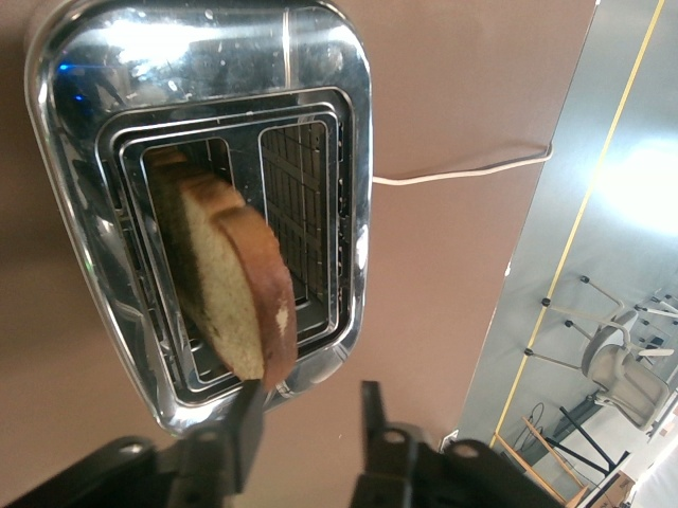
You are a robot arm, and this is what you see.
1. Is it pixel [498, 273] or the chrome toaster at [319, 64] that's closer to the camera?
The chrome toaster at [319, 64]
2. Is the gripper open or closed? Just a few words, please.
It is open
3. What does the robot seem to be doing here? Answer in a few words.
Putting bread in a toaster or taking it out
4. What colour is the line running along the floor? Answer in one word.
Yellow
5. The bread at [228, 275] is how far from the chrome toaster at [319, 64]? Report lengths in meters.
Approximately 0.106 metres
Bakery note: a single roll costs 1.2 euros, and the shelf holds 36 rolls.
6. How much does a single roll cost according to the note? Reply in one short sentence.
A single roll costs 1.2 euros.
